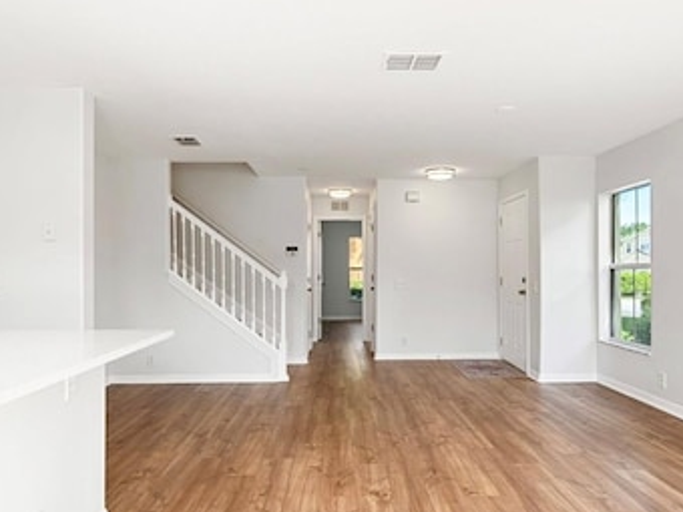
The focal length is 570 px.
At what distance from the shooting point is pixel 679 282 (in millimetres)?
4642

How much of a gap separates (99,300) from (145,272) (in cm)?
56

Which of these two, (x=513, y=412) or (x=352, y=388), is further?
(x=352, y=388)

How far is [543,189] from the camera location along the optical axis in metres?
6.09

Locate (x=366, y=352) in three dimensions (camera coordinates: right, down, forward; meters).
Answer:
(0.39, 1.44, 8.46)

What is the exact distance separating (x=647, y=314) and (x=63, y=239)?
16.2ft

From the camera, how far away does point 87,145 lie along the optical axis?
12.8 feet

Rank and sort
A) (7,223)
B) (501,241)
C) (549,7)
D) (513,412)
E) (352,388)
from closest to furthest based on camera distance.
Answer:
(549,7), (7,223), (513,412), (352,388), (501,241)

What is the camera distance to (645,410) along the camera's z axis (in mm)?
4859

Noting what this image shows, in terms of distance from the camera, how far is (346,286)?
13.8 m

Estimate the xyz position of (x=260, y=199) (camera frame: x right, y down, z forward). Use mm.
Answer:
(-1079, -746, 7629)

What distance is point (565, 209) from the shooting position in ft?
19.9

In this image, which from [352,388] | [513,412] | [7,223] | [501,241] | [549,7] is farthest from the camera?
[501,241]

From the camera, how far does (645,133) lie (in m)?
5.08

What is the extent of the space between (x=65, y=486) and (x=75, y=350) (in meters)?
0.78

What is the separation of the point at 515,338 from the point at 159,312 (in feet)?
14.0

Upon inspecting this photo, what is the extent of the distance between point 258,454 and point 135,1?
2.81 metres

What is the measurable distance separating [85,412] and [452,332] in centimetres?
575

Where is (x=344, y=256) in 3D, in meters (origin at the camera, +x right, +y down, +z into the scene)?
(0.09, 0.01, 13.81)

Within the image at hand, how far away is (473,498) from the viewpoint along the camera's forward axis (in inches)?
120

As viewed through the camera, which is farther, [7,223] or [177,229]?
[177,229]

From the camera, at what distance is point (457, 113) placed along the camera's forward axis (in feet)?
14.5
